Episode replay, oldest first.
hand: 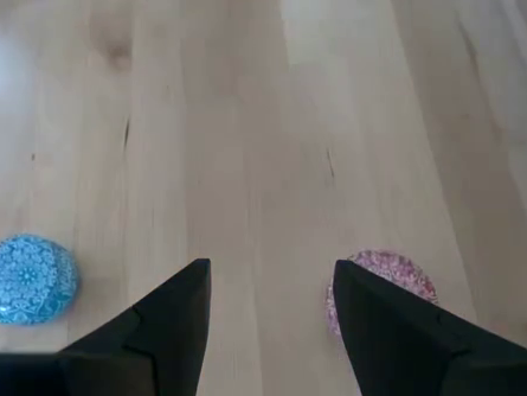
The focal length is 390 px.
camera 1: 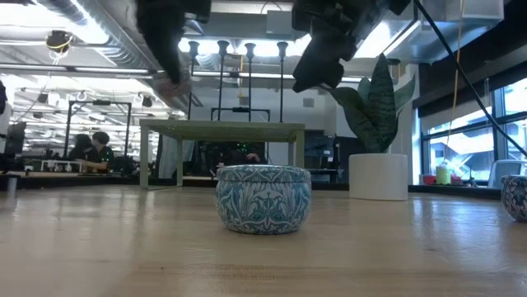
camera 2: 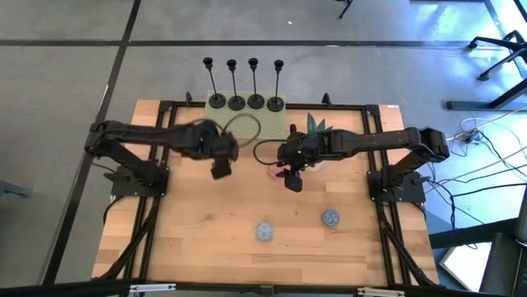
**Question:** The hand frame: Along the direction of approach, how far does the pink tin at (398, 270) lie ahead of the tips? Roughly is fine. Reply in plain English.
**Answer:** 10 centimeters in the pointing direction.

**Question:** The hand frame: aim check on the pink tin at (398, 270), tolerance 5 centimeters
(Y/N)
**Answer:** N

